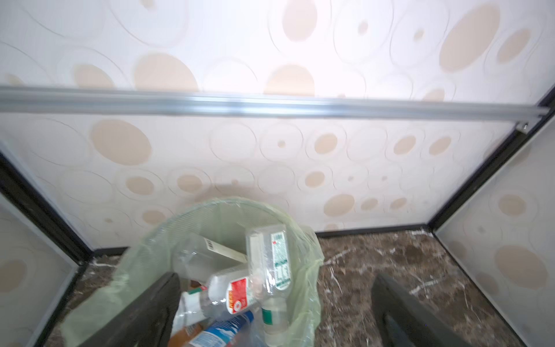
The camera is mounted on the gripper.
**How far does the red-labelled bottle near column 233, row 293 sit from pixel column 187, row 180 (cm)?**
28.9 cm

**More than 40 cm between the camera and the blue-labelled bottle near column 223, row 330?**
No

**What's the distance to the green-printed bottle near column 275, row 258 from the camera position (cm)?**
29.4 cm

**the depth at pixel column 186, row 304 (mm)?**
273 mm

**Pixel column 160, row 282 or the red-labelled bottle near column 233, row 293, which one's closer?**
Pixel column 160, row 282

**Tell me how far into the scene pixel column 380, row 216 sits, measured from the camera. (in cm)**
71.2 cm

